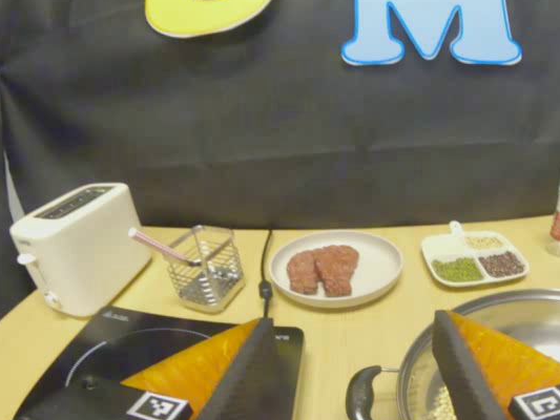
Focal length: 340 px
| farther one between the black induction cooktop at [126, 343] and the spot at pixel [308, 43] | The spot at pixel [308, 43] |
